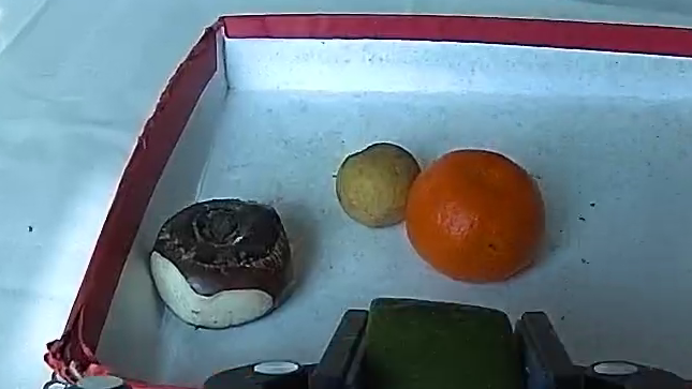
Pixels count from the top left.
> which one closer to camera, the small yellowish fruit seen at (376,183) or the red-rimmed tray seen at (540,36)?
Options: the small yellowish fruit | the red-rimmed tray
the small yellowish fruit
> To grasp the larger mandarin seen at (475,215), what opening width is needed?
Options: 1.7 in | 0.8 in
1.7 in
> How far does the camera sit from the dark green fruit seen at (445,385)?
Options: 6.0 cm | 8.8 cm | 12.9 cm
12.9 cm
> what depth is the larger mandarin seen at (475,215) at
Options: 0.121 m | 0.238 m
0.238 m
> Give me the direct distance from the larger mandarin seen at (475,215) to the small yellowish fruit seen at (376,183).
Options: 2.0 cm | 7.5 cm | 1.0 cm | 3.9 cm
3.9 cm
